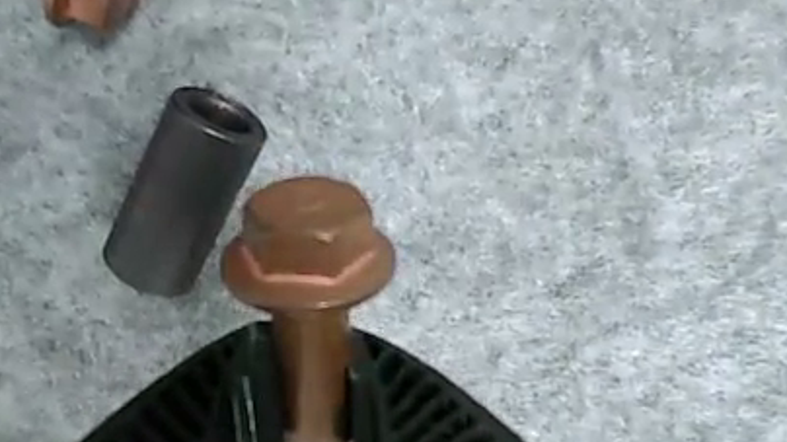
Where in the image can you see the loose black sleeve? Not visible? Then just say not visible.
(x=184, y=215)
Locate a copper bolt with one point. Not visible? Then just say not visible.
(x=306, y=240)
